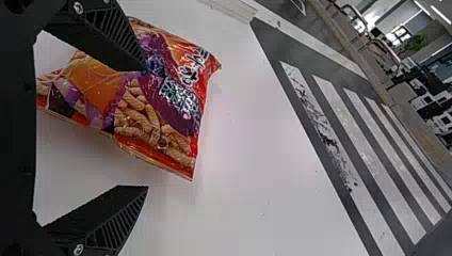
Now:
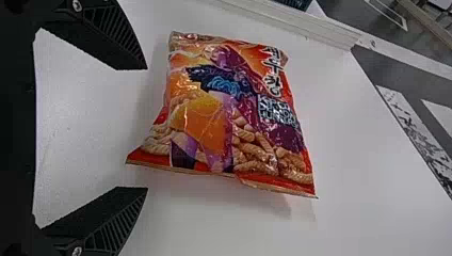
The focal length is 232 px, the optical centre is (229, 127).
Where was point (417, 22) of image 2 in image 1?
[312, 9]
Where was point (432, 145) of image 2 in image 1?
[317, 112]
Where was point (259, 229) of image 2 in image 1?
hidden
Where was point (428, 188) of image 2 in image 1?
[294, 129]
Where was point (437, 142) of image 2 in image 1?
[321, 109]
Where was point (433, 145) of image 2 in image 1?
[318, 112]
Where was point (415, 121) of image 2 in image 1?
[307, 92]
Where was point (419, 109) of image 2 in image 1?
[310, 83]
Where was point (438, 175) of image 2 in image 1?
[320, 134]
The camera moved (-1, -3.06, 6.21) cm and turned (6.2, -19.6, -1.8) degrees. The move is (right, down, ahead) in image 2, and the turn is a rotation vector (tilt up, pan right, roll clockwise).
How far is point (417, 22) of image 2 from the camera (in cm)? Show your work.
Match in image 1: (312, 9)
Lens distortion: small
Corrected for the turn = (312, 9) rotated by (-6.2, 19.6, 1.8) degrees = (415, 23)
Shift in x = 415 - 417 = -2 px, too small to triangulate
Depth ≈ 566.8 cm
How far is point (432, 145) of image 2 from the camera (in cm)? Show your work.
Match in image 1: (317, 112)
Lens distortion: small
Corrected for the turn = (317, 112) rotated by (-6.2, 19.6, 1.8) degrees = (426, 142)
Shift in x = 426 - 432 = -6 px, too small to triangulate
Depth ≈ 208.4 cm
